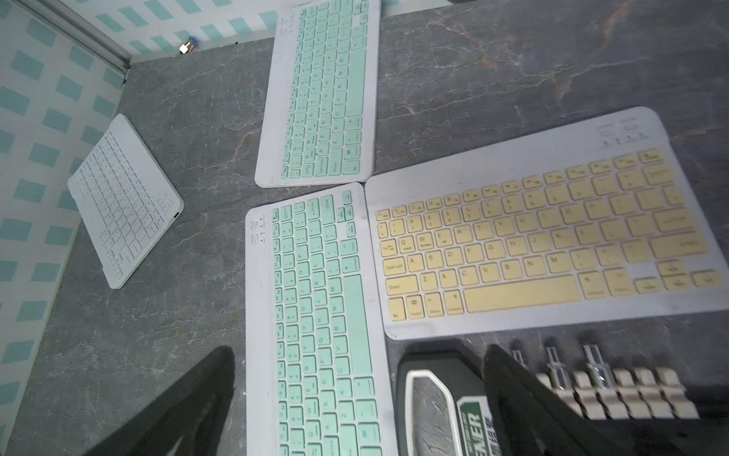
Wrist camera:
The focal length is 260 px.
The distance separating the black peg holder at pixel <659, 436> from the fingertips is 21.8 cm.
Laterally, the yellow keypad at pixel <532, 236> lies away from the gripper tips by 14.7 cm to the right.
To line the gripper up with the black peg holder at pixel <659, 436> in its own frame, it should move 19.2 cm to the right and 10.0 cm down.
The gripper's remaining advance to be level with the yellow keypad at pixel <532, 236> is 12.8 cm.
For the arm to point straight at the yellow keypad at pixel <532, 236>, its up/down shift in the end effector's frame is 2.1 cm down.
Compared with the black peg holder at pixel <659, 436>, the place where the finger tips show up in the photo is higher.
